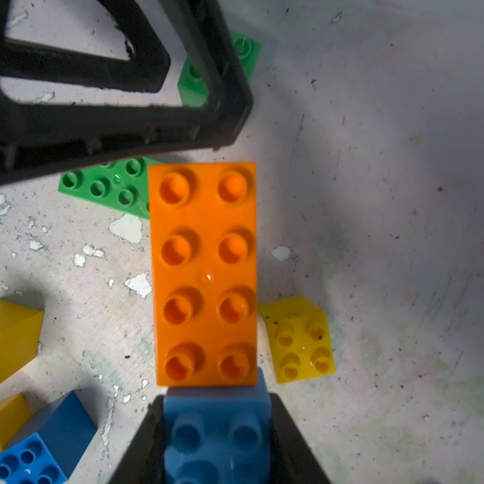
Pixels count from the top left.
<question>teleop check: sideways distance from claw to the orange oblong brick seen at <202, 197>?</question>
<answer>left by 0.1 inches</answer>
<question>How should I move, left or right, to get my gripper in line with the yellow square brick seen at <293, 318>?</question>
<answer>right</answer>
<question>What's the along-axis gap between the gripper tips and the orange oblong brick seen at <202, 197>?</question>
<answer>0.6 inches</answer>
<question>What's the range from the camera to the blue brick seen at <218, 419>?</question>
<answer>3.1 inches</answer>
<question>Going 1.4 inches along the direction the fingers point: short of the yellow square brick seen at <293, 318> still? True or false?</question>
<answer>true</answer>
